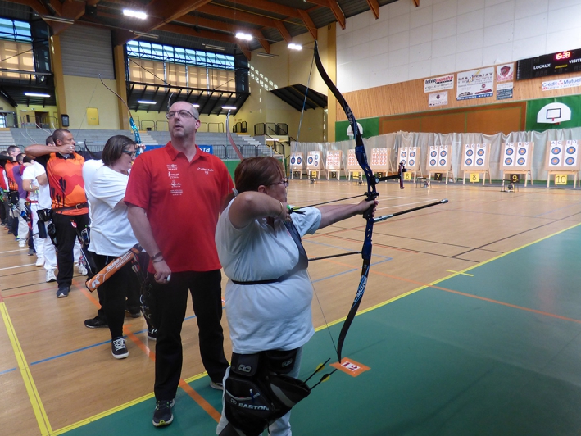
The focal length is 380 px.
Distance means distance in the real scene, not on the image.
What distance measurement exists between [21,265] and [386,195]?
336 inches

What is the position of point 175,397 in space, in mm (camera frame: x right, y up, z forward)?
(-555, -870, 1841)

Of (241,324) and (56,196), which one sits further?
(56,196)

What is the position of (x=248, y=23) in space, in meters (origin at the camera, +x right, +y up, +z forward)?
(-2.24, 10.35, 20.38)

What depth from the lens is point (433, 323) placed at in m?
2.62

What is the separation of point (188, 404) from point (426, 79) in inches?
661

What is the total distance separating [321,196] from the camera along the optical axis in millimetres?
10845

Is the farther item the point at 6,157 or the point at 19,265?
the point at 6,157

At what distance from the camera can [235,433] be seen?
1257mm

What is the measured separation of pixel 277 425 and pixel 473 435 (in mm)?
834

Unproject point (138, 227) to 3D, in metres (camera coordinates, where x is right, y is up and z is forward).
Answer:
(-0.63, -0.04, 1.57)

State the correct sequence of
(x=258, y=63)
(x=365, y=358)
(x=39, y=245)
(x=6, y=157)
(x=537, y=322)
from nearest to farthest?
(x=365, y=358) < (x=537, y=322) < (x=39, y=245) < (x=6, y=157) < (x=258, y=63)

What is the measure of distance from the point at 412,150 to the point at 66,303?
14772 mm

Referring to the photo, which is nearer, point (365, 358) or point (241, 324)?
point (241, 324)

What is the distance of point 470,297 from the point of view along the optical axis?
3.06 meters

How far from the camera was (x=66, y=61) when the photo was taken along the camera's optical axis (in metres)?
18.5

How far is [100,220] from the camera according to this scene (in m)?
2.27

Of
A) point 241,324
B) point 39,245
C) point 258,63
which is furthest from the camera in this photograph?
point 258,63

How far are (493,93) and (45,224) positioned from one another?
49.4ft

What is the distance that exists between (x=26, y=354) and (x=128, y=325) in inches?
24.7

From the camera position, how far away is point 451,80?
15294 millimetres

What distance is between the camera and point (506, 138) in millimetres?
13658

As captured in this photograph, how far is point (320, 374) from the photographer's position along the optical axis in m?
2.07
